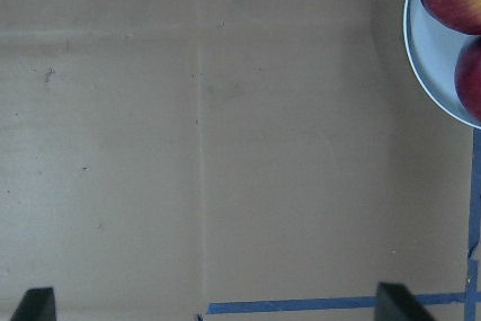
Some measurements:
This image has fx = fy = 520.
[request] Which way must you shift to be aligned with the plate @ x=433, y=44: left or right?
[reply] right
[request] How far forward until the jaws are level with the plate, in meters? Just the number.
[reply] 0.258
